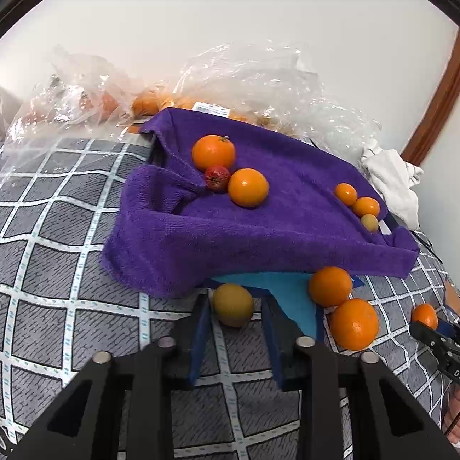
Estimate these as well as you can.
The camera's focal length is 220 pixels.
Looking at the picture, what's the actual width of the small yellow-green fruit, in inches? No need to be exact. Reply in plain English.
That'd be about 1 inch.
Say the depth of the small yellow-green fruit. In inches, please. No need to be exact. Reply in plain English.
4 inches or so.
